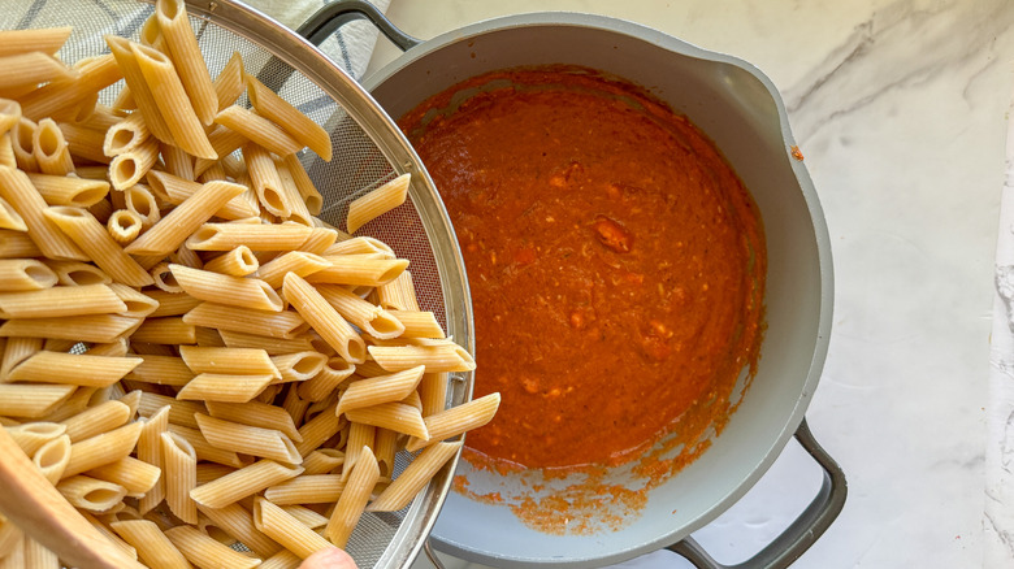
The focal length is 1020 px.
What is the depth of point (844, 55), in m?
0.560
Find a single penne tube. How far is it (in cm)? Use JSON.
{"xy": [73, 369], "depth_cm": 38.3}
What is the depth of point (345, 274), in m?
0.416
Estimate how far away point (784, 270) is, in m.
0.518
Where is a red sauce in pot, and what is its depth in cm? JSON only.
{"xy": [596, 263], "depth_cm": 53.3}
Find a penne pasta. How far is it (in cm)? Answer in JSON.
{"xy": [377, 203], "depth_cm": 43.9}
